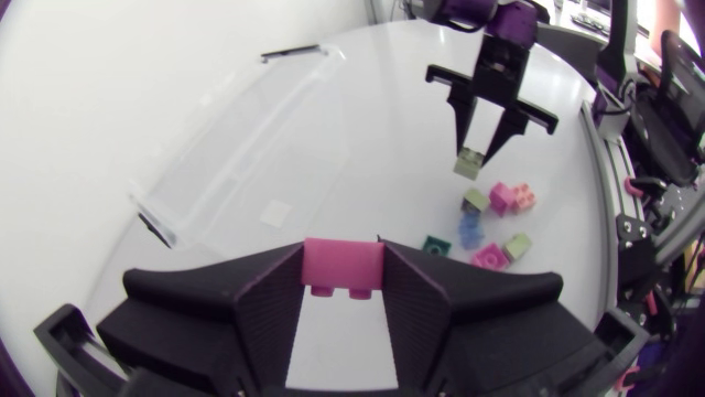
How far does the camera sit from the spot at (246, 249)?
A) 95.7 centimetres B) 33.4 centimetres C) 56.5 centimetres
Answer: B)
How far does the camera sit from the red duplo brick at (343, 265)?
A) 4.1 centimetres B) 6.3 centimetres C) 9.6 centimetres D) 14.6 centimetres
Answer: C)
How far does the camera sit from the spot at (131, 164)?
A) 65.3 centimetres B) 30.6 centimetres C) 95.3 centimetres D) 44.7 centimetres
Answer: D)
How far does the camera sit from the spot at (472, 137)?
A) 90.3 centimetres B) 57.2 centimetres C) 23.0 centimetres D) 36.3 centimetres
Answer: D)
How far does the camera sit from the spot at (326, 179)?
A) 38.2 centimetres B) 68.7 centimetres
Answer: A)
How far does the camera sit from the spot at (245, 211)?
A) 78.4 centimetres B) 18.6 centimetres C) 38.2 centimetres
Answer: C)
